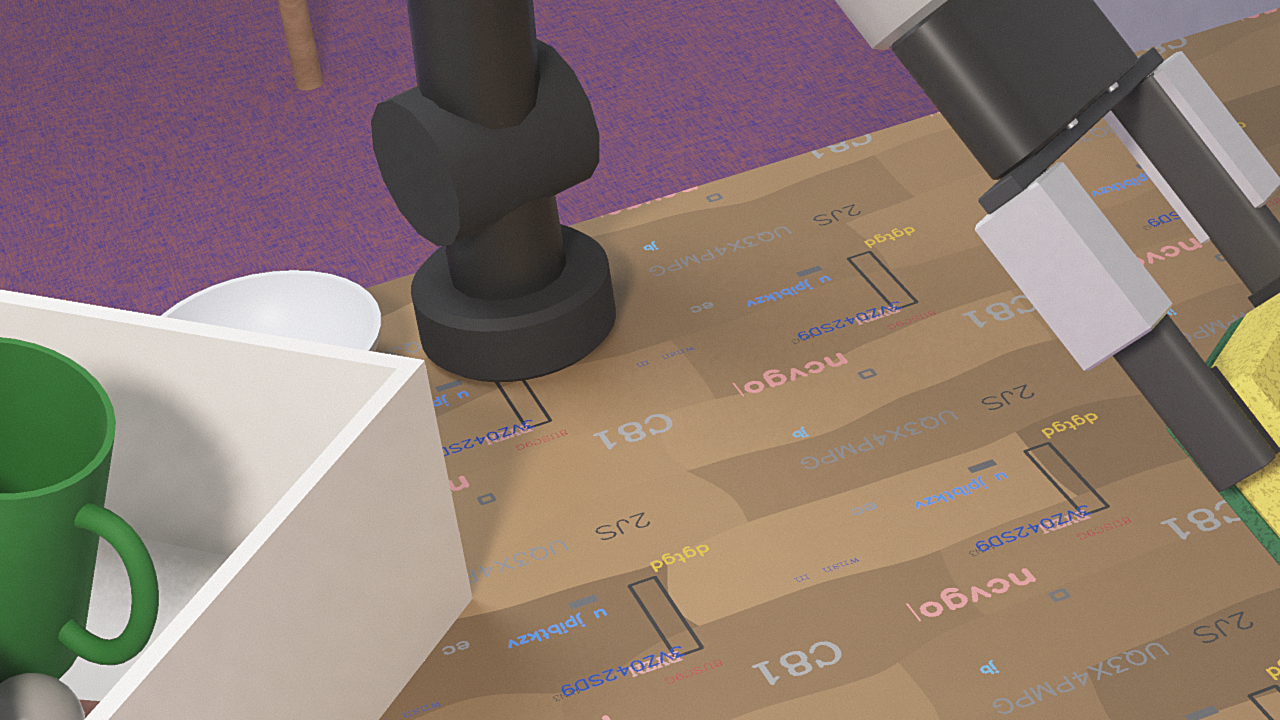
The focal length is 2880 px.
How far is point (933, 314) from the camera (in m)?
1.332
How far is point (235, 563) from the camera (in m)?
1.037
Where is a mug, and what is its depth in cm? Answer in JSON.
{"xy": [60, 518], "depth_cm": 103.8}
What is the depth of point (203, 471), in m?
1.216
